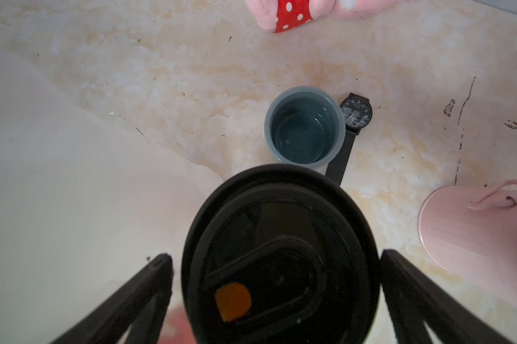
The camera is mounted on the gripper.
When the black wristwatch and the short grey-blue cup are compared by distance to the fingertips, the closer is the short grey-blue cup.
